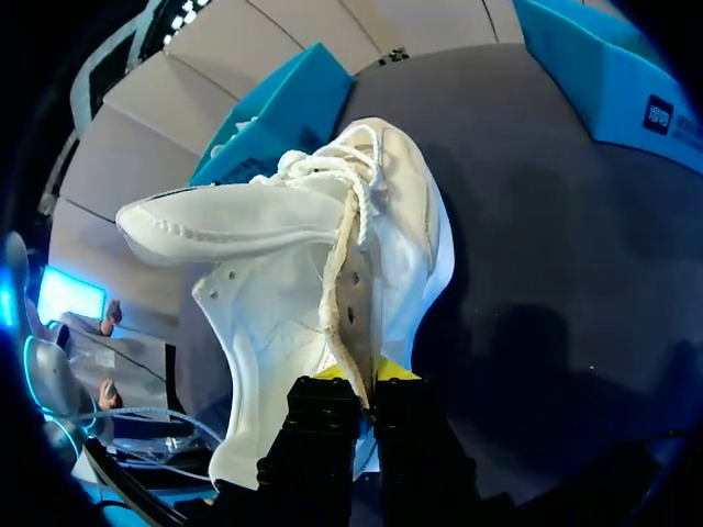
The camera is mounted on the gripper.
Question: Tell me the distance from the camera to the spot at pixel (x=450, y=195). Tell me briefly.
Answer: It's roughly 22.2 centimeters from the lens.

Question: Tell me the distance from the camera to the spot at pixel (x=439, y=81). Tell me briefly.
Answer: It's roughly 27.7 centimeters from the lens.

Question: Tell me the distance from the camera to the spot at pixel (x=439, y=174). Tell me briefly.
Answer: It's roughly 23.6 centimeters from the lens.

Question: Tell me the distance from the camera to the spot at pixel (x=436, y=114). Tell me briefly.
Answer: It's roughly 26.1 centimeters from the lens.

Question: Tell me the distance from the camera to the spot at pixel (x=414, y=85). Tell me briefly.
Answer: It's roughly 30.4 centimeters from the lens.

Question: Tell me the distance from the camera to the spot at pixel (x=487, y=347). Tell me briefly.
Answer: It's roughly 16.9 centimeters from the lens.

